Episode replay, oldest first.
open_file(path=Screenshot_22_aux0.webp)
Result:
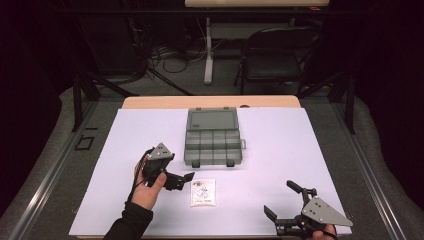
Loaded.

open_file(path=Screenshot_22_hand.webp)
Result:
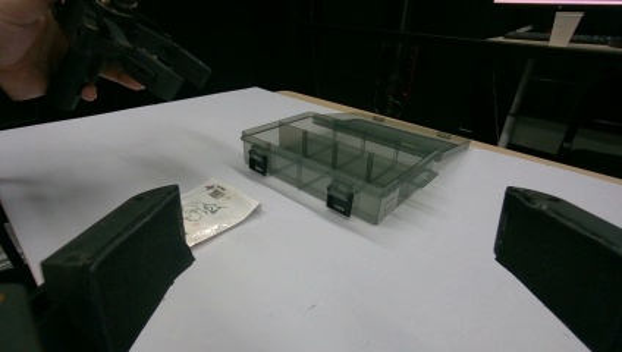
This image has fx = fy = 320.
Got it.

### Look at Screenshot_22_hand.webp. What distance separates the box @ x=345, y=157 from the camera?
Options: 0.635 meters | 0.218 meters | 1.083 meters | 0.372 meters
0.372 meters

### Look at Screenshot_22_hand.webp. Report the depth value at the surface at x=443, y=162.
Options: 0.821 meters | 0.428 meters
0.428 meters

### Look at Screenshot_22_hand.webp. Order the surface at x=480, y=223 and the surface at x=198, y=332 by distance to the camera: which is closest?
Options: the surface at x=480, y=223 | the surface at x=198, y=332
the surface at x=198, y=332

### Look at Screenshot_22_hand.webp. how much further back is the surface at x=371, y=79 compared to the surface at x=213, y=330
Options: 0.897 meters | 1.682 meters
1.682 meters

